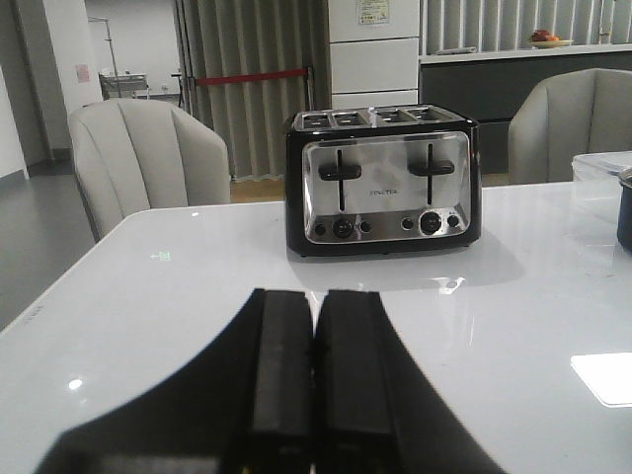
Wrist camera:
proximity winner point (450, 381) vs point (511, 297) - point (450, 381)
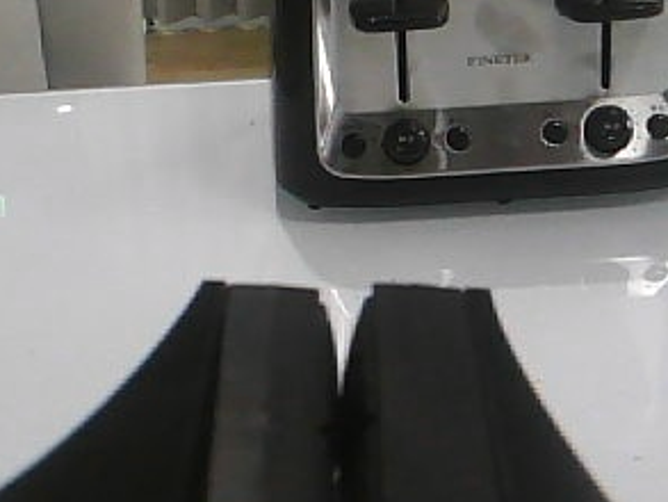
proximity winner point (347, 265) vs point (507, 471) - point (507, 471)
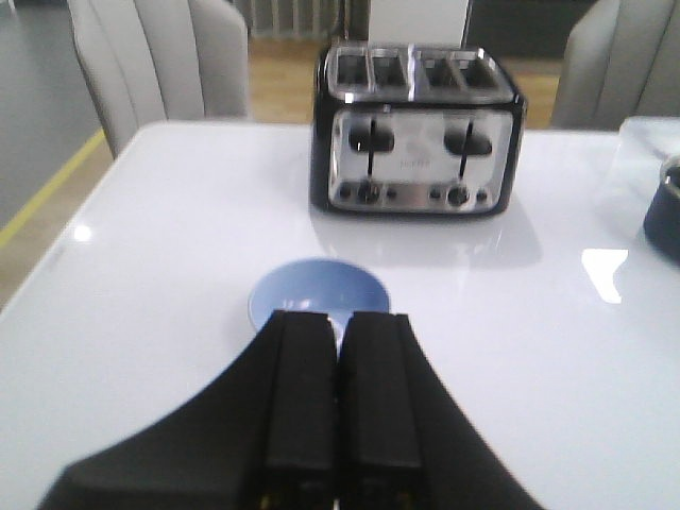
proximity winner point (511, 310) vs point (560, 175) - point (511, 310)
